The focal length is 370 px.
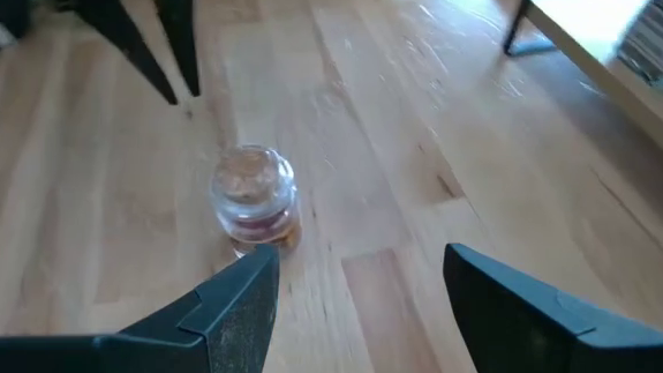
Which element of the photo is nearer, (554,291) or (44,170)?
(554,291)

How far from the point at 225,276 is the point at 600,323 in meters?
0.071

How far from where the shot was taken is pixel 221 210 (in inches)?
6.76

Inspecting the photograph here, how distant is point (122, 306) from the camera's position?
0.190 metres

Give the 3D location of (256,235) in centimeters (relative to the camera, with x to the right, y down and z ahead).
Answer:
(-3.6, 2.3, 17.9)

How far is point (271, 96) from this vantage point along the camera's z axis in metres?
0.288

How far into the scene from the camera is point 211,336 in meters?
0.060

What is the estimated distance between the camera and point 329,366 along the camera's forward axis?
0.570 ft

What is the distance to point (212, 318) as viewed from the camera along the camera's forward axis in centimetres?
6.3

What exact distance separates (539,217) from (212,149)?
21.2 cm

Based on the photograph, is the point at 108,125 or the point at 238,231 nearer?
the point at 238,231

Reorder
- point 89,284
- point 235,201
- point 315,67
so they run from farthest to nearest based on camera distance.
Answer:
point 315,67 > point 89,284 > point 235,201

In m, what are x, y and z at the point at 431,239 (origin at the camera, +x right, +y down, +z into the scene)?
(0.057, 0.030, 0.214)

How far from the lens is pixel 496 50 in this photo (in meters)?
0.323

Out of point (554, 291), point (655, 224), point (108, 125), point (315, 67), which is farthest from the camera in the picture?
point (315, 67)

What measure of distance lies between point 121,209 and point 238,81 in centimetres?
13.3

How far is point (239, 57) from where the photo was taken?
0.318 meters

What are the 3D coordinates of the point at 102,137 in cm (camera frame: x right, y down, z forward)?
(-16.2, -3.4, 26.2)

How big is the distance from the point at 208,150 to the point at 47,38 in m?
0.220

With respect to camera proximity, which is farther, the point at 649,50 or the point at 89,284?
the point at 649,50

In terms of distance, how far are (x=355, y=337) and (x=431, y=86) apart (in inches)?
7.93

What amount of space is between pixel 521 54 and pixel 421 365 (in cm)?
27.1

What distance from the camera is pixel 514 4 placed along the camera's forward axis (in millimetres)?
368
